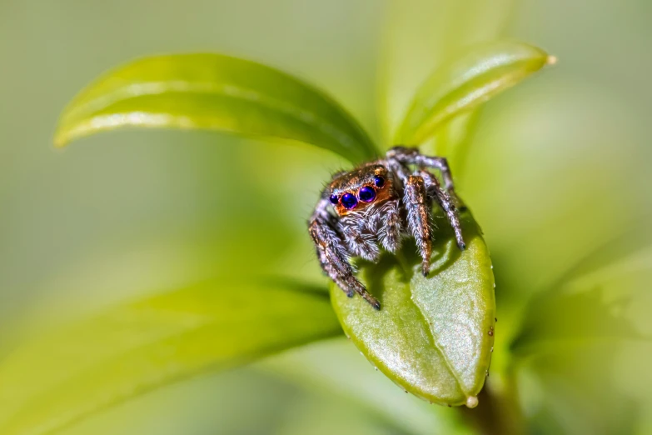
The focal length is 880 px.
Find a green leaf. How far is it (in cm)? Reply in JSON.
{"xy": [212, 104], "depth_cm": 4.0}
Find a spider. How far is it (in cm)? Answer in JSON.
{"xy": [380, 213], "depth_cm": 4.0}
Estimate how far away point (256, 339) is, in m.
0.038
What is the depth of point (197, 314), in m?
0.039
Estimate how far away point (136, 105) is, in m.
0.039
